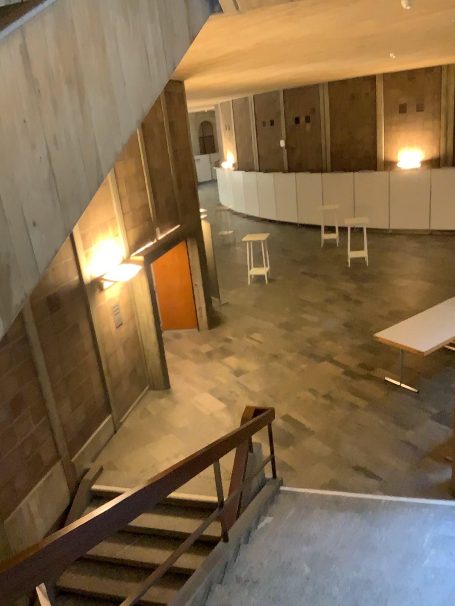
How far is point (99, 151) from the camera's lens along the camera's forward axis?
2.44 m

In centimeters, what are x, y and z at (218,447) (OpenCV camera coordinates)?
(-5, 96, 320)

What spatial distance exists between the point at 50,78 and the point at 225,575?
3.10 m

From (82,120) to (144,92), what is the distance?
0.72m

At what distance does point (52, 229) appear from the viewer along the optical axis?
207 cm

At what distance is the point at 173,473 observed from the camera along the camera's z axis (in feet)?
8.79

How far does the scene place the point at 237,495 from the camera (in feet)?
13.5

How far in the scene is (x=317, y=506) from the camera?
454 cm

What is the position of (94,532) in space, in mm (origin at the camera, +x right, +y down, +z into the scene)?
(-504, 906, 1940)

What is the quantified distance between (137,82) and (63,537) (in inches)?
90.0

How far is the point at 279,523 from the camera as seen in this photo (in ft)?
14.0

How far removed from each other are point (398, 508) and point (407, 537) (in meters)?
0.41

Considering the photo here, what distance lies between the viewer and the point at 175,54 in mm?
3451

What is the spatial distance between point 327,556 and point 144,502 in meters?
2.00

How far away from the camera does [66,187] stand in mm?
2150

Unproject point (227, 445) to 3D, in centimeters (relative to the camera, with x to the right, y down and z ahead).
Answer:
(1, 97, 330)

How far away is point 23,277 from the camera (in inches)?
74.1
